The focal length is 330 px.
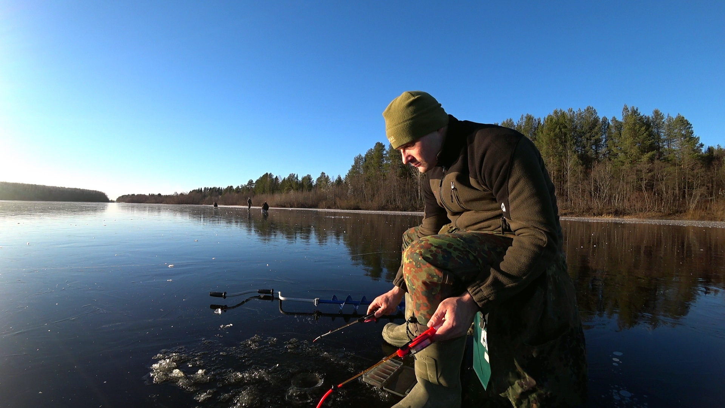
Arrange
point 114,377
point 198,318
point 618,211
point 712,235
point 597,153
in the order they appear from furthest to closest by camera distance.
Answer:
1. point 597,153
2. point 618,211
3. point 712,235
4. point 198,318
5. point 114,377

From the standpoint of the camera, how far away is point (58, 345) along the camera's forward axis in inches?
89.4

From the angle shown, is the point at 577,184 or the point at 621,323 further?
the point at 577,184

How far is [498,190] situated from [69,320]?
11.2 feet

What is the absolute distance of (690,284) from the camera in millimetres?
4387

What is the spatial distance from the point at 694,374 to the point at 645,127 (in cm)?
5243

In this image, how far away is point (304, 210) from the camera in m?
47.1

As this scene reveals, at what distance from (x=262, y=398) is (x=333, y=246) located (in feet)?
19.8

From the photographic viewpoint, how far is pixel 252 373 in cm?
197

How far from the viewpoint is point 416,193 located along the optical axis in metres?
48.0

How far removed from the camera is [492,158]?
1494 millimetres

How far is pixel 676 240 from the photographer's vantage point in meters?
10.6

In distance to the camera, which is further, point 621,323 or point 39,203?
point 39,203

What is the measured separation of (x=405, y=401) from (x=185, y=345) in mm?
1629

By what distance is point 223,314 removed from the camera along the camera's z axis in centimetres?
302

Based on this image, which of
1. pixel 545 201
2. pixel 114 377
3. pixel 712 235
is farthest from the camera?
pixel 712 235

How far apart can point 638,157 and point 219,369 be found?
52113mm

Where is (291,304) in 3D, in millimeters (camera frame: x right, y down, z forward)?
(-725, 1027, 3400)

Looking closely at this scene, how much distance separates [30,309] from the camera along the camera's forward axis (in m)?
2.97

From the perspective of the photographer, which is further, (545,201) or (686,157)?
(686,157)

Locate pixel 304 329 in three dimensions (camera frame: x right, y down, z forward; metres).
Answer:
(-0.48, 1.03, 2.71)

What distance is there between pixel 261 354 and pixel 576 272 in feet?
15.9

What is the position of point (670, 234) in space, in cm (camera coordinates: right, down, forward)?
(1216, 120, 1311)
